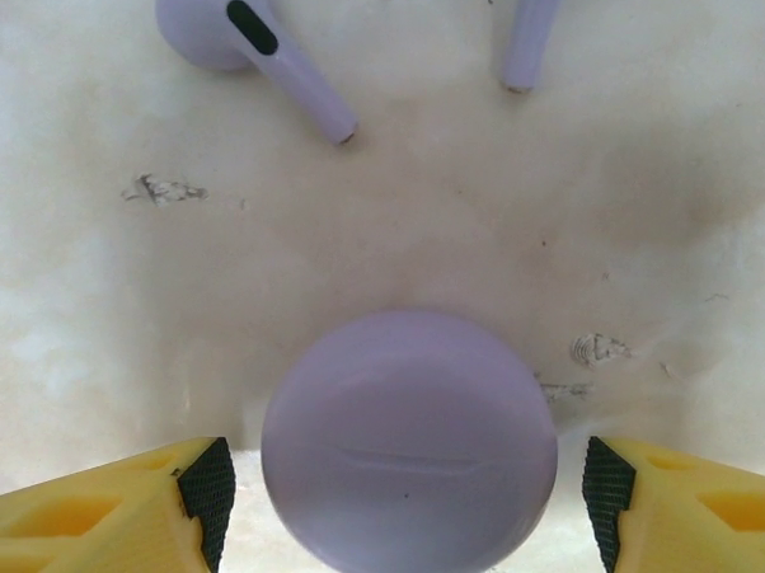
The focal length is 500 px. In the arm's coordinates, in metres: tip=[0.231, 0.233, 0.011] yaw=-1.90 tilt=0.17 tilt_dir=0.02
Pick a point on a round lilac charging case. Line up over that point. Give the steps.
Round lilac charging case: at (411, 438)
Where the gripper would land: (410, 462)
Gap right in the picture ≈ 0.001 m
Gap up in the picture ≈ 0.013 m
Picture right, in the arm's axes = (cos(yaw), sin(yaw)) = (cos(-1.90), sin(-1.90)) = (-0.323, -0.946)
Picture up, in the arm's axes = (-sin(yaw), cos(yaw)) = (0.946, -0.323)
Move = gap right × picture right + gap up × picture up = 0.001 × (-0.323, -0.946) + 0.013 × (0.946, -0.323) = (0.012, -0.005) m
New position = tip + move = (0.231, 0.233) + (0.012, -0.005) = (0.243, 0.228) m
Distance to move = √(0.012² + (-0.005)²) = 0.013 m
Lined up to begin with (within 0.02 m)? 0.013 < 0.02, so yes
